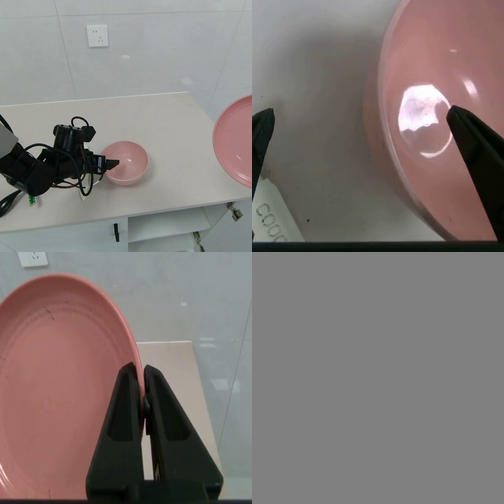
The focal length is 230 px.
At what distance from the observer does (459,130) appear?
120 millimetres

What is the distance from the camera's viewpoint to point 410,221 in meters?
0.181

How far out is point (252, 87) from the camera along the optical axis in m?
0.150

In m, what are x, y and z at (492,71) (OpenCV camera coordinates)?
(0.084, -0.041, 0.184)

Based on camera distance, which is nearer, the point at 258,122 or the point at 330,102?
the point at 258,122

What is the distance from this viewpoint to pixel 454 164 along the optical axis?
18.7 cm

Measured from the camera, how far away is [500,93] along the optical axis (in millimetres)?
187

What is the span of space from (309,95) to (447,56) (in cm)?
10.8

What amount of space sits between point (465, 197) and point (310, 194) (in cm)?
10.8

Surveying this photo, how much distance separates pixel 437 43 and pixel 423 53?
0.039ft

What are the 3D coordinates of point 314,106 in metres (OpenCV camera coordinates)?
(-0.047, -0.015, 0.165)

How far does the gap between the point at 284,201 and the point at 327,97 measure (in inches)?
3.16

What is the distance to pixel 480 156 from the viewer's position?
0.106 metres

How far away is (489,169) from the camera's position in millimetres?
101

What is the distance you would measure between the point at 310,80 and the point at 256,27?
5.5 cm

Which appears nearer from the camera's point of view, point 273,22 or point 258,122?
point 258,122

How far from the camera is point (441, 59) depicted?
0.182 metres

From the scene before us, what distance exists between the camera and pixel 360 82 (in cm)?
18.3

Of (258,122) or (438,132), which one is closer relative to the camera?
(258,122)

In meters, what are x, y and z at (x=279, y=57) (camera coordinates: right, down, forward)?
(-0.073, -0.051, 0.160)

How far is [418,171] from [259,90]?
0.423ft
